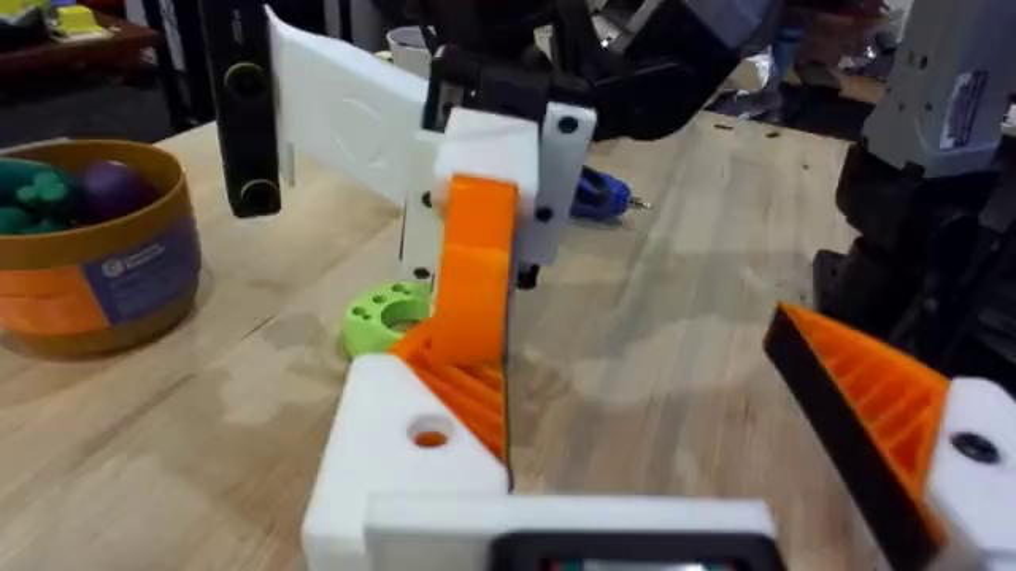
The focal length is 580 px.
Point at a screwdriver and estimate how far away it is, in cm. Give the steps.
Location: (605, 199)
Opposite edges: (607, 219), (619, 180)
Apparent span = √((619 - 607)² + (219 - 180)²) = 41 px
True span ≈ 4.0 cm
Depth = focal length × true span / apparent span = 580 × 4.0 / 41 = 56.6 cm
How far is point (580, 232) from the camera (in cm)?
57.1
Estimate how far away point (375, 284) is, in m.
0.472
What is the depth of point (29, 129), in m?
2.603
